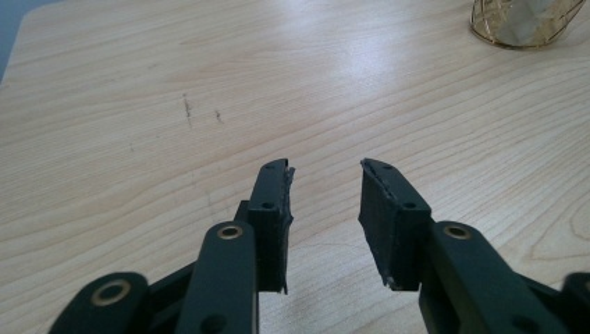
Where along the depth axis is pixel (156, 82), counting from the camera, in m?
0.256
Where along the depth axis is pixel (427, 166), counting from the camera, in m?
0.181
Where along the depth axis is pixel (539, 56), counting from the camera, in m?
0.237
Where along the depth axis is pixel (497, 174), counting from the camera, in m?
0.174
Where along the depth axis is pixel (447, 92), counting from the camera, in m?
0.220
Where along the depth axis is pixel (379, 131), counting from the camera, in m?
0.202
